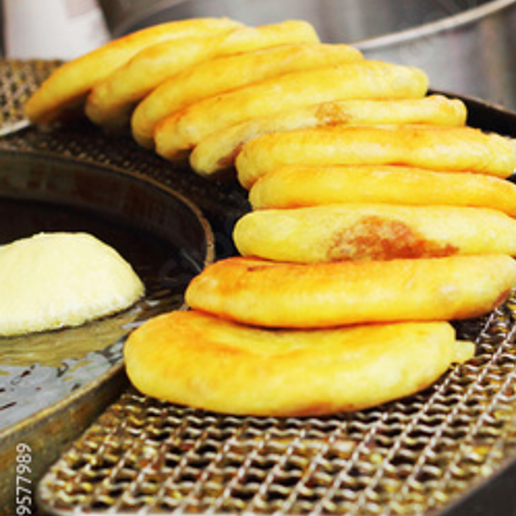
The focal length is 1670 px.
Q1. distance from camera to the metal grill grate seen at (359,444) (cm)?
A1. 54.7 cm.

Q2. distance from camera to the hoddeok pancake seen at (287,365) (cm)?
A2. 55.7 cm.

Q3. Say how far the metal grill grate seen at (359,444) is from the hoddeok pancake seen at (287,365). Report lengths in cm.
A3. 3.6 cm.

Q4. Tell me the actual length of the hoddeok pancake seen at (287,365). Report lengths in cm.
A4. 11.7 cm.

